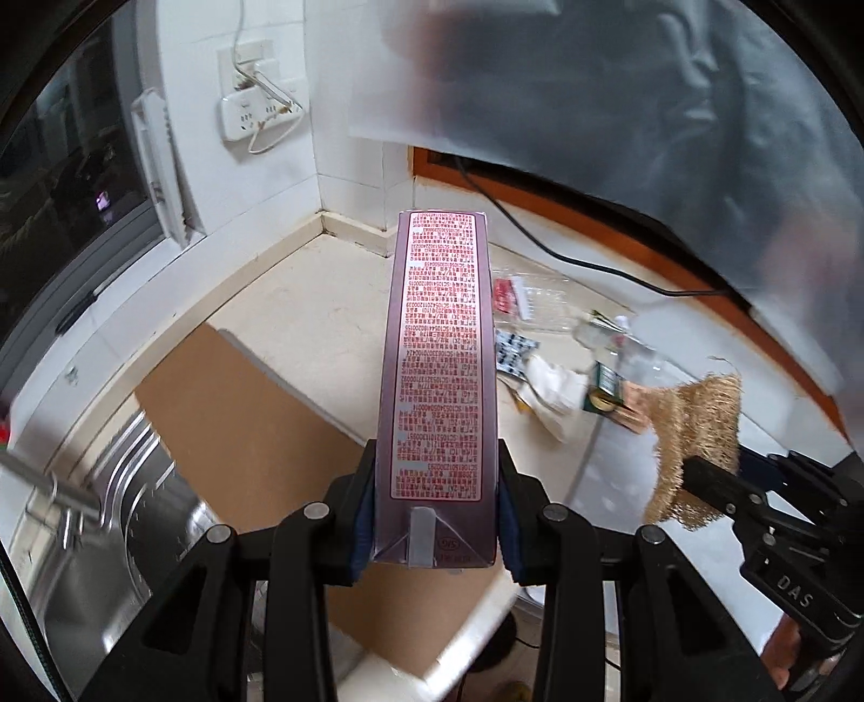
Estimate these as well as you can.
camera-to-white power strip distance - 299 mm
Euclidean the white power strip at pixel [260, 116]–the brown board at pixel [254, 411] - 379 mm
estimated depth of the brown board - 340 mm
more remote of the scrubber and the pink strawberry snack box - the scrubber
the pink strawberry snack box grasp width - 34 mm
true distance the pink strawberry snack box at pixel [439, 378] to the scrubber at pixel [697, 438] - 135 mm
